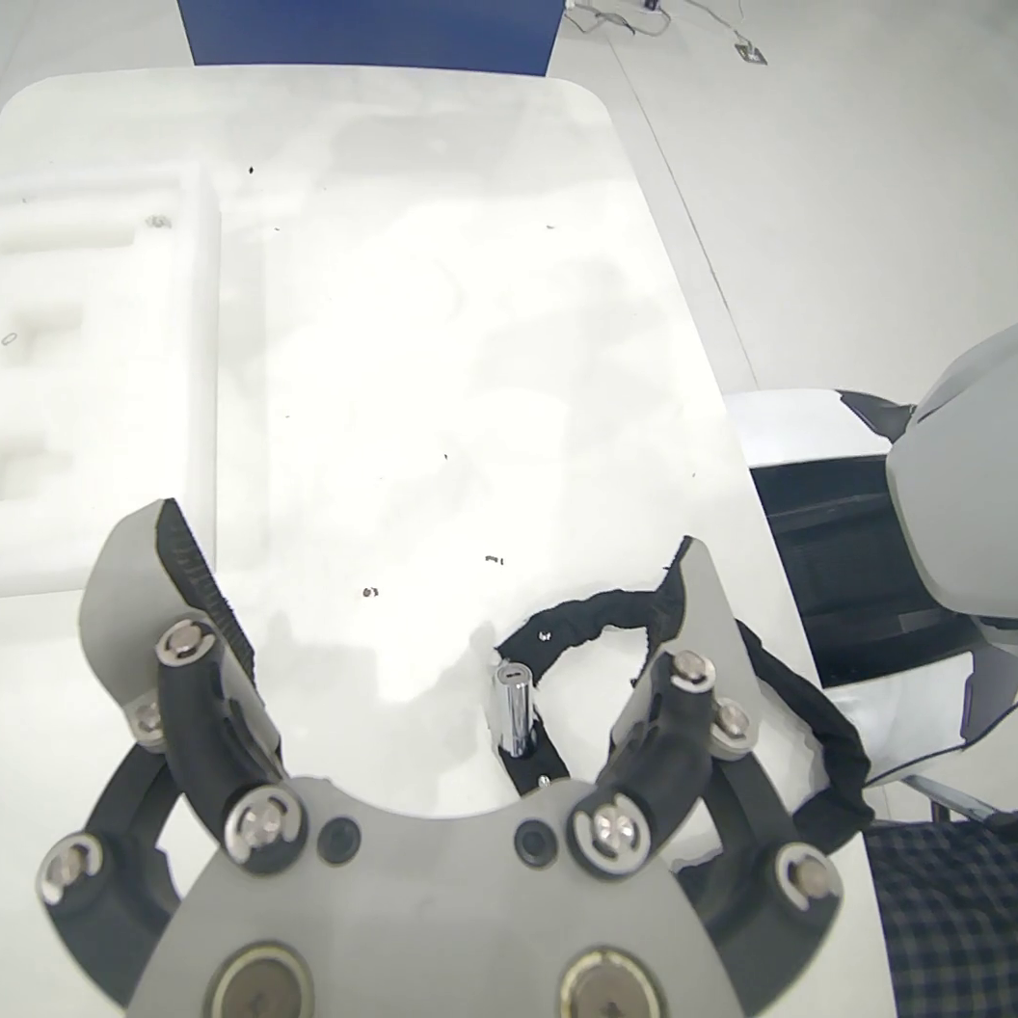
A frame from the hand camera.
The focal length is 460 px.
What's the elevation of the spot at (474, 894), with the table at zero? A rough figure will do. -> 22 cm
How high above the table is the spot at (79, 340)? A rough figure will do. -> 3 cm
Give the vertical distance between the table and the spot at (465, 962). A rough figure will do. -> 22 cm
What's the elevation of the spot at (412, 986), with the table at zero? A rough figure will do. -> 22 cm
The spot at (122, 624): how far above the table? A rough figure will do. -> 19 cm
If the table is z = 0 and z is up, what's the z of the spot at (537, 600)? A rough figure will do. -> 0 cm
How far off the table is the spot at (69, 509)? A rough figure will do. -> 3 cm
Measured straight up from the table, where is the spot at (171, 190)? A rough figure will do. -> 3 cm
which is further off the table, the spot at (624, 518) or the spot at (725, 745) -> the spot at (725, 745)
